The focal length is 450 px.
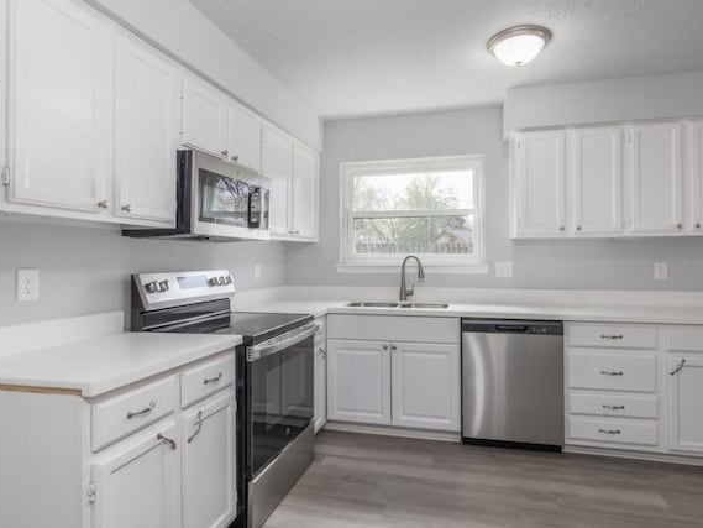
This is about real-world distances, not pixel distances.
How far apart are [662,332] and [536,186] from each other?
119 cm

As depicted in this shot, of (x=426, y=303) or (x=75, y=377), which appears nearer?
(x=75, y=377)

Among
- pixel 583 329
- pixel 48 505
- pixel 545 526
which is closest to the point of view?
pixel 48 505

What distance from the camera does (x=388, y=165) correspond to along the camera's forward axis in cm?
377

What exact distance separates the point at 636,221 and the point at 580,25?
1.33 meters

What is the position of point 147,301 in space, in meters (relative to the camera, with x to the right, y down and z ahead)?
(-0.96, 0.17, 2.15)

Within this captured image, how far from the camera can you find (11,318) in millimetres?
1658

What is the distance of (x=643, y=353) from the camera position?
2597 millimetres

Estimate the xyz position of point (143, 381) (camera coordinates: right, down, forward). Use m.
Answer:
(-0.67, 0.38, 1.47)

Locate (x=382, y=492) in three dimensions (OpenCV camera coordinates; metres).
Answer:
(0.16, 1.18, 2.32)

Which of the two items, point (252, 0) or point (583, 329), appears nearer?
point (252, 0)

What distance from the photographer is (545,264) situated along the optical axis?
3324 mm

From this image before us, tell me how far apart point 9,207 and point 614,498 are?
2.82 metres

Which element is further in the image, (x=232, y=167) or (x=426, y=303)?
(x=426, y=303)

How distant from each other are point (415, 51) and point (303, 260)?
6.42 feet

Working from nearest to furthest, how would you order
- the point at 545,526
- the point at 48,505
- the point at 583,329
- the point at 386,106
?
1. the point at 48,505
2. the point at 545,526
3. the point at 583,329
4. the point at 386,106

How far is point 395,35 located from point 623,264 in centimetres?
224

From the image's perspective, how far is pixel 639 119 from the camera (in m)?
2.87

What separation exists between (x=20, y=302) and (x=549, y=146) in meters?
3.06

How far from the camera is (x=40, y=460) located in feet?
4.25

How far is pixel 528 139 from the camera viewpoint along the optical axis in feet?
10.1

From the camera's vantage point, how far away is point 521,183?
3081 millimetres

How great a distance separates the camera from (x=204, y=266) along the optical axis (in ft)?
9.07
